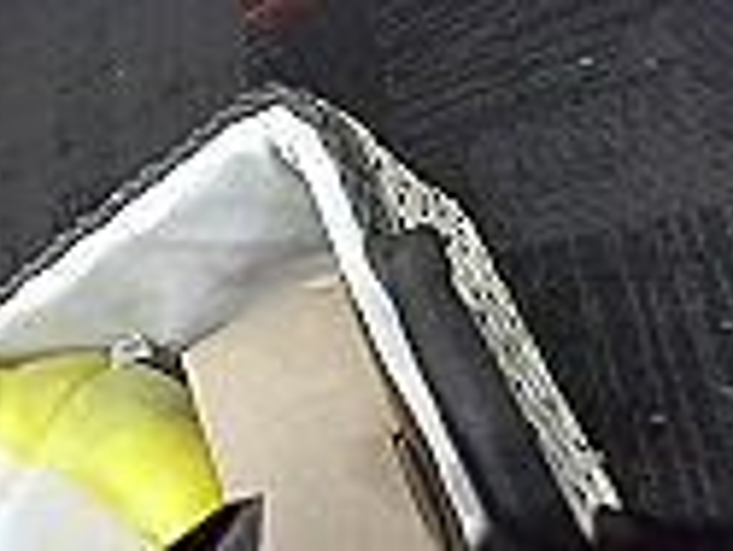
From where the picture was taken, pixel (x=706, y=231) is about 0.272 m away.
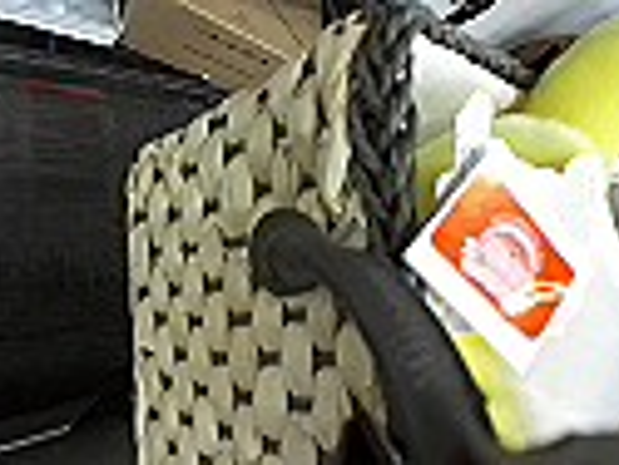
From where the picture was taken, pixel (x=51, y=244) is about 0.795 m away.
